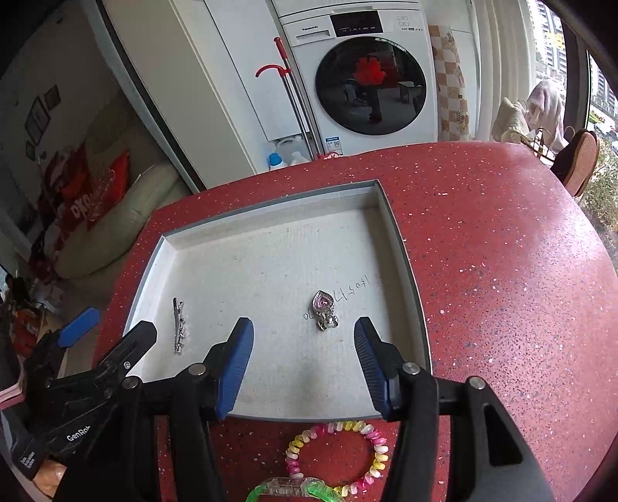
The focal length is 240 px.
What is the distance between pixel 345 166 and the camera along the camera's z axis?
1.058 feet

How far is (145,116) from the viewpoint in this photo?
0.683 metres

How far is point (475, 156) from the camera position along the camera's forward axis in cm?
25.9

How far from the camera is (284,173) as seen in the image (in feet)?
1.173

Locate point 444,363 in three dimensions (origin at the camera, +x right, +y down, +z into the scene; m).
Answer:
(0.106, 0.074, 0.143)

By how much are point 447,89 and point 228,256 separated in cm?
122.5

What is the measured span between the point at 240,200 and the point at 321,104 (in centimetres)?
84.3

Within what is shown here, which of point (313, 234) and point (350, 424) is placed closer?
point (350, 424)

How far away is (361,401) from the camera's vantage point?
0.476 feet

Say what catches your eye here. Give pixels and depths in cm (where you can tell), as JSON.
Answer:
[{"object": "pink stone", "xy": [323, 309], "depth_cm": 19.0}, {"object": "green bracelet", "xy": [294, 489]}, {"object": "shallow white tray", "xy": [270, 201], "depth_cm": 25.6}, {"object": "table", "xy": [502, 270], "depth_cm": 16.3}, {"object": "silver star hair clip", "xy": [179, 325], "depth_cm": 22.7}]

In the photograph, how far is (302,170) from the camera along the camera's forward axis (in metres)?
0.348

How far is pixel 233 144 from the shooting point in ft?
2.682

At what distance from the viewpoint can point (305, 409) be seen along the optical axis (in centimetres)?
15.2

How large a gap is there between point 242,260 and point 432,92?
1127mm

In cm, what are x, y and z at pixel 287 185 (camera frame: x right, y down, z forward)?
(-2.2, -11.5, 33.4)

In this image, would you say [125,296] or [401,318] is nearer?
[401,318]

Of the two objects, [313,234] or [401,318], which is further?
[313,234]

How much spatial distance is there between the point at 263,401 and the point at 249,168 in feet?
3.026
